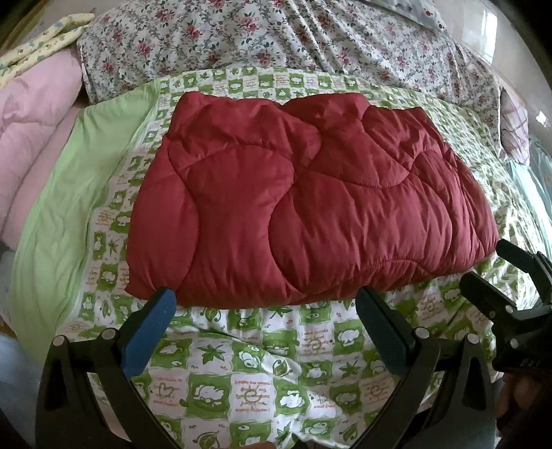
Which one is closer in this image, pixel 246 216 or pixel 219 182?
pixel 246 216

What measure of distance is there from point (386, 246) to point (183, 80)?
60.0 centimetres

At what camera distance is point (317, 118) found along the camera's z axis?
0.829ft

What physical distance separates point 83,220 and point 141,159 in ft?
0.555

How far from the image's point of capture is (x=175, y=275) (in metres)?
0.165

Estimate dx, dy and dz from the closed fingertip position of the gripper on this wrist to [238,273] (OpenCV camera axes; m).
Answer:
(-0.021, 0.002, 0.032)

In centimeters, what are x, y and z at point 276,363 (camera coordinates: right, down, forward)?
(1.2, 14.7, 19.3)

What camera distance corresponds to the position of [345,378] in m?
0.184

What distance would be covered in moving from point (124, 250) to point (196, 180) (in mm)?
161

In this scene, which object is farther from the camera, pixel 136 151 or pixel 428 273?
pixel 136 151

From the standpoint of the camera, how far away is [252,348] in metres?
0.198

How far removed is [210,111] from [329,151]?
0.165m

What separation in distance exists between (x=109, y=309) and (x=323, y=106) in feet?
1.316

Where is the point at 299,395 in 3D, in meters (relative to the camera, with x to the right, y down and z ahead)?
(0.032, 0.165, 0.157)

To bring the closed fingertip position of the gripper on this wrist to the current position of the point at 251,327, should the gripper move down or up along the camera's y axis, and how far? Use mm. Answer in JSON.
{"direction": "down", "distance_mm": 77}

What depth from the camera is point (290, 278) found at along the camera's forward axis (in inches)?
6.51

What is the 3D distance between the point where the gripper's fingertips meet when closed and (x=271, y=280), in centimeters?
3.5

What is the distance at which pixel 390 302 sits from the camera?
0.227m

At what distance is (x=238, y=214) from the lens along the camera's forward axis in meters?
0.179

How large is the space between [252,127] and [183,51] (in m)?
0.425

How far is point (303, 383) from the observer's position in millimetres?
181

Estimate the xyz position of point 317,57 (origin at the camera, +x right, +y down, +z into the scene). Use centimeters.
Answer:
(14.3, -47.0, 44.4)

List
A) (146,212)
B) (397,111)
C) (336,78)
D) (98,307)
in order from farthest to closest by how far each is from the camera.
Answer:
1. (336,78)
2. (397,111)
3. (98,307)
4. (146,212)

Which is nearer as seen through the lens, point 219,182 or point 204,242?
point 204,242

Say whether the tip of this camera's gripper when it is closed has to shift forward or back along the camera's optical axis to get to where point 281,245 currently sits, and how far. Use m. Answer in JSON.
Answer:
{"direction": "forward", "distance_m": 0.037}

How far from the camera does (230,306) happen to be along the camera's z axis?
180 millimetres

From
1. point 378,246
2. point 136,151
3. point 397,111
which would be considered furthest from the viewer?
point 136,151
